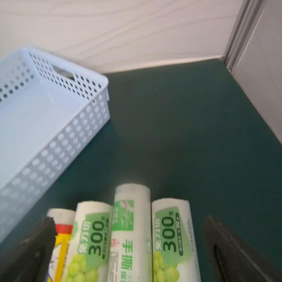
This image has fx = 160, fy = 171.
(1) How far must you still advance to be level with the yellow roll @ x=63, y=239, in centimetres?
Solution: 5.2 centimetres or so.
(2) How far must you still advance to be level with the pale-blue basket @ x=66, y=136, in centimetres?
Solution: 14.9 centimetres or so.
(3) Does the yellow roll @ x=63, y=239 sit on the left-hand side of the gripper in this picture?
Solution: yes
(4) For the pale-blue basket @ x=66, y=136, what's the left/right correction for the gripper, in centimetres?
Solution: Probably 8.8 centimetres left.
